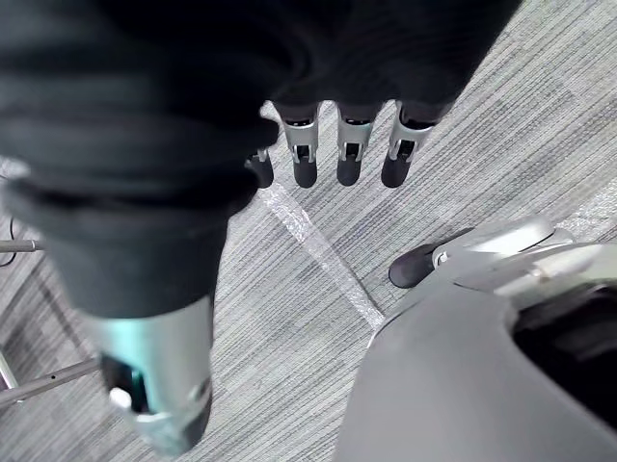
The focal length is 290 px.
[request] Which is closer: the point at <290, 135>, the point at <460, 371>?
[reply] That's the point at <460, 371>.
